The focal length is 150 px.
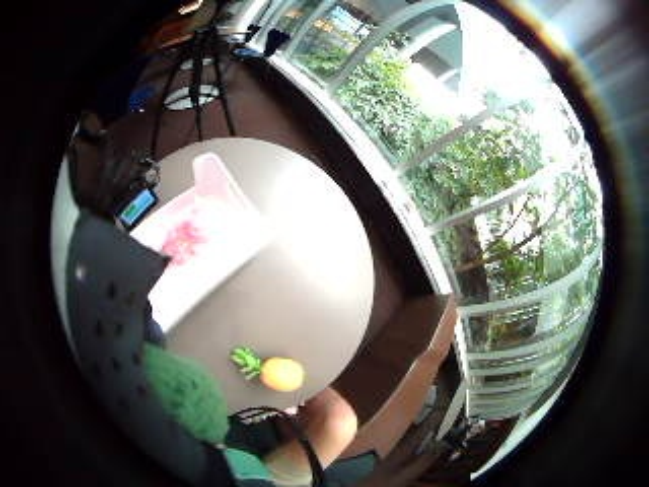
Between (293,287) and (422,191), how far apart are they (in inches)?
59.19

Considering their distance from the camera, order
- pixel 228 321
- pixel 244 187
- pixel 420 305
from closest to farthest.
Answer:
pixel 228 321 < pixel 244 187 < pixel 420 305

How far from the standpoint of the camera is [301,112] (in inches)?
57.26

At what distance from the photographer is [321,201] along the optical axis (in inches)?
22.54

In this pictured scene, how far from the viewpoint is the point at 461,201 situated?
109.6 cm

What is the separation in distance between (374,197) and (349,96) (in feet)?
3.780

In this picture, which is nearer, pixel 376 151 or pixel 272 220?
pixel 272 220

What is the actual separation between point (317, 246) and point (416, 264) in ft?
4.509

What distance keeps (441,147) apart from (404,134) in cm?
37.1

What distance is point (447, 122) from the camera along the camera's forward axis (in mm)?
870

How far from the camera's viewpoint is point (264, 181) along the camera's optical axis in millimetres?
491

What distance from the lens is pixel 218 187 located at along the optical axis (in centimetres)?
37.6

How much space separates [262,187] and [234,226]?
181 mm

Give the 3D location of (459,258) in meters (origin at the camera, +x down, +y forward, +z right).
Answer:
(0.255, 1.302, 1.379)

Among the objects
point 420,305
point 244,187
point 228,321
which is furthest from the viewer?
point 420,305

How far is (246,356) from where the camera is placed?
0.894ft

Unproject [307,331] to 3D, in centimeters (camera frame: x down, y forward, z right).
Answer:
(28.1, 39.5, -6.4)

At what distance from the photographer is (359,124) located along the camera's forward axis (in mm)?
1421

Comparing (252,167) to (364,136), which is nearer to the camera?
(252,167)

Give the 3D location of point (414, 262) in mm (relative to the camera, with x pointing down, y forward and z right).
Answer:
(293, 1455, 887)

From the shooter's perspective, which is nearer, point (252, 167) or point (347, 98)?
point (252, 167)

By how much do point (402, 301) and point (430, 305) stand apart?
348mm

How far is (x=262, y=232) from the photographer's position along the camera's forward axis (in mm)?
351
